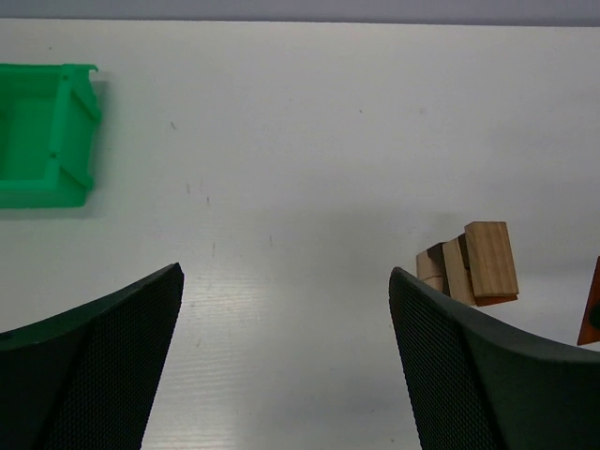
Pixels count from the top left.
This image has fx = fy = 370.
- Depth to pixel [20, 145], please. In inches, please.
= 16.9
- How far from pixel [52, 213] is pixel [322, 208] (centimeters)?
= 30.9
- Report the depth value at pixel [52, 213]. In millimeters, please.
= 413
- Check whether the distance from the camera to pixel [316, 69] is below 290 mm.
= No.
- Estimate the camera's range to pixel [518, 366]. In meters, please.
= 0.060
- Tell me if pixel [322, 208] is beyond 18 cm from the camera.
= Yes.
